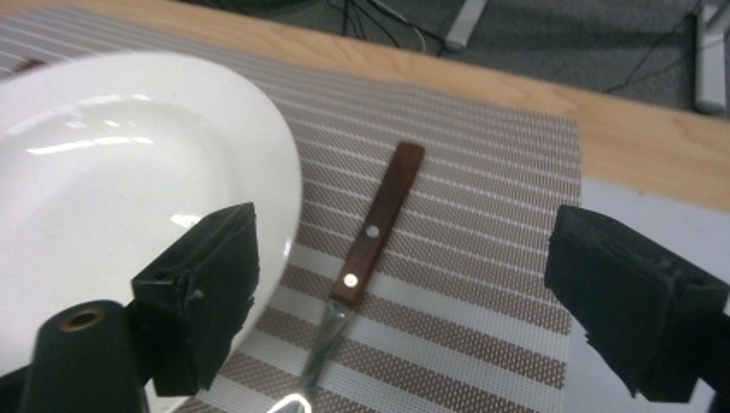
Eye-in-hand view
### Does the point at column 259, row 376 fall at a range of less than 20 cm from the camera? (yes/no)
yes

### What's the distance from my viewpoint to the plate at pixel column 104, row 198? (Unit: cm)
20.1 cm

### Tell me how far it is between the plate at pixel column 104, row 198 and the point at column 133, row 184. (Unit: cm)
1.6 cm

### Find the depth of the point at column 618, row 66. (Unit: cm)
118.8 cm

